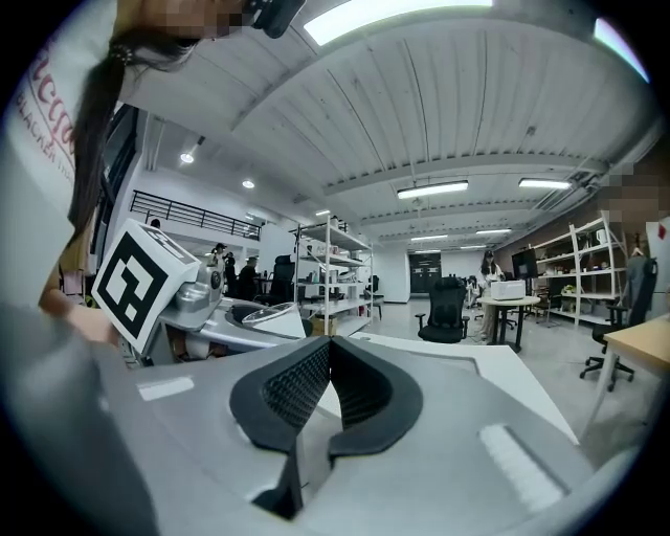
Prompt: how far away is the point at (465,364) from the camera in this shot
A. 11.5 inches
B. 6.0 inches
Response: A

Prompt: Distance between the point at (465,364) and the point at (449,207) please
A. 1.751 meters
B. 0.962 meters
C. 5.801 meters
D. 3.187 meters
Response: D

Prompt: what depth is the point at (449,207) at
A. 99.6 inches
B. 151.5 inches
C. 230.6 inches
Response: A

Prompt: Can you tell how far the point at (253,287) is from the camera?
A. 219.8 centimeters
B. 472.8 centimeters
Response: A

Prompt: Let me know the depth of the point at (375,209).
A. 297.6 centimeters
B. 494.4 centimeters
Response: A

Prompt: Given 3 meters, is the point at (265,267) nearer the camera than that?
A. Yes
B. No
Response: B

